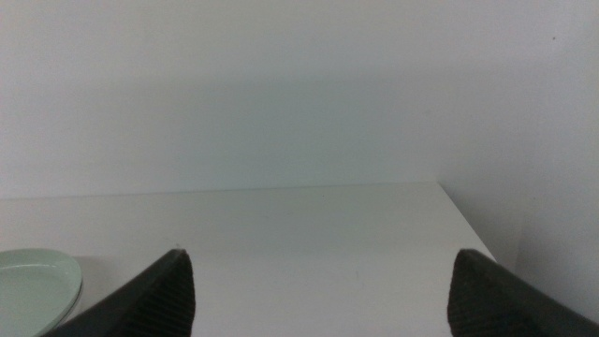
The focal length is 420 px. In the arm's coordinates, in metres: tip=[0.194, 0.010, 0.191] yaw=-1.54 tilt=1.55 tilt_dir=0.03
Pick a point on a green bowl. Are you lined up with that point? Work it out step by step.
Green bowl: pixel (32, 285)
Where the gripper would land, going straight down: below the image
Error right in the image: about -0.278 m
Error up in the image: about 0.255 m
Image right, in the arm's axes = (cos(yaw), sin(yaw)) = (cos(-1.54), sin(-1.54)) = (0.031, -1.000)
Image up, in the arm's axes = (-sin(yaw), cos(yaw)) = (1.000, 0.031)
Move = error right * image right + error up * image up = -0.278 * (0.031, -1.000) + 0.255 * (1.000, 0.031) = (0.246, 0.286) m
New position = tip + move = (0.194, 0.010) + (0.246, 0.286) = (0.440, 0.296) m
Length of the move = sqrt(0.246^2 + 0.286^2) = 0.377 m
Lined up (within 0.02 m)? 0.377 >= 0.02, so no
